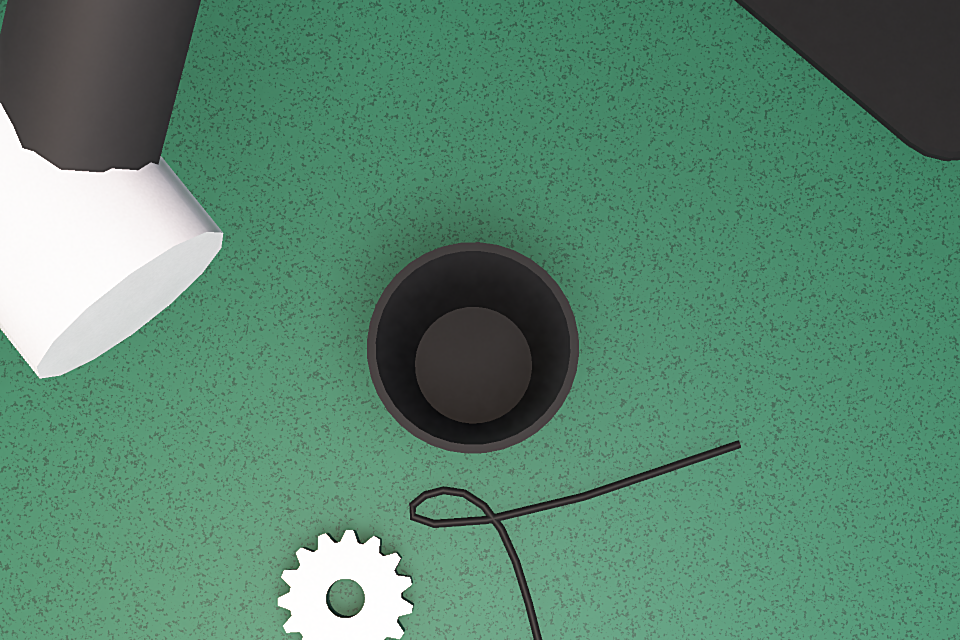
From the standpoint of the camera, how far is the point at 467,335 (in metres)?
0.663

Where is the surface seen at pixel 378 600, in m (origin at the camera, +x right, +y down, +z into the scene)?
(-0.037, 0.103, 0.639)

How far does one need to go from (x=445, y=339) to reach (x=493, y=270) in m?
0.058

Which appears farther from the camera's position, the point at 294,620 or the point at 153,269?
the point at 294,620

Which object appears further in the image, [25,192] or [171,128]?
[171,128]

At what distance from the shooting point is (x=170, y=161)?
2.211ft

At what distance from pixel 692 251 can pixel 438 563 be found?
6.04 inches

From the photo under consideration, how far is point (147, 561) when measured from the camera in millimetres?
657

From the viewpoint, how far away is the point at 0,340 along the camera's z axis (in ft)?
2.186

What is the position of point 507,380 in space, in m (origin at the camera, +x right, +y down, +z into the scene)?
(0.010, 0.023, 0.661)

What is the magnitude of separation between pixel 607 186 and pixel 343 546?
0.170 meters

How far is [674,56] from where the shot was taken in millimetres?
679

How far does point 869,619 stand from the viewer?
2.149 ft

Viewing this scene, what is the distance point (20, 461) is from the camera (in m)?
0.661

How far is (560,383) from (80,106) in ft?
0.807

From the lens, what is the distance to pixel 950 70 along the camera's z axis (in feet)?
2.191

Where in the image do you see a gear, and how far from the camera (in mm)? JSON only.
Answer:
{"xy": [357, 568], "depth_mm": 640}
